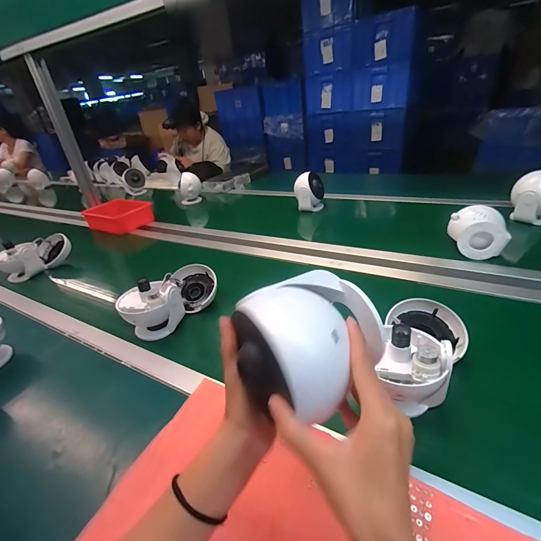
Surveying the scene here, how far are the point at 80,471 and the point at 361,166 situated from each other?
103.70 inches

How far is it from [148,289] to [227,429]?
15.93 inches

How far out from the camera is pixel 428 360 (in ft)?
1.248

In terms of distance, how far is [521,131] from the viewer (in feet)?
6.366

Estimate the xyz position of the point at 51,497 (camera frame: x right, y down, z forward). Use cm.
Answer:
(-27.6, 28.5, 38.5)

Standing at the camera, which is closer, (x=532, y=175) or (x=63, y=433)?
(x=63, y=433)

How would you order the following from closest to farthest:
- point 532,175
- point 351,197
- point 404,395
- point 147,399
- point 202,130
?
point 404,395, point 147,399, point 532,175, point 351,197, point 202,130

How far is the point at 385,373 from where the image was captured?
0.401 metres

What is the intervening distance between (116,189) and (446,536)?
2320 millimetres

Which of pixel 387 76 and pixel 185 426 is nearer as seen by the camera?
pixel 185 426

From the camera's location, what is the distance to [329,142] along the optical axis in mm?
2678

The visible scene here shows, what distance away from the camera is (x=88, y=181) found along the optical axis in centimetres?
129.2

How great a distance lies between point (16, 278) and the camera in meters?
0.938

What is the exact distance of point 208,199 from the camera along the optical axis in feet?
5.073

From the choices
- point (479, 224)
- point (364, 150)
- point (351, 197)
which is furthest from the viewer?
point (364, 150)

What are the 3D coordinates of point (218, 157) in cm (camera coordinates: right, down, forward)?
(-35.2, -75.9, 205.7)

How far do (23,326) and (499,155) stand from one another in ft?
8.787

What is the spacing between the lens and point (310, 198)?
112.7cm

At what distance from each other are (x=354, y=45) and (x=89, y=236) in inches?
86.21

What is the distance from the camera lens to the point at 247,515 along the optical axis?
0.329 m

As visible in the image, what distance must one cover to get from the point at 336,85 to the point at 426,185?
1056 millimetres

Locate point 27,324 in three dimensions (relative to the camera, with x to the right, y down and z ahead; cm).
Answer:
(-55.8, 12.4, 70.3)

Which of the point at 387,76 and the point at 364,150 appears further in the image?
the point at 364,150
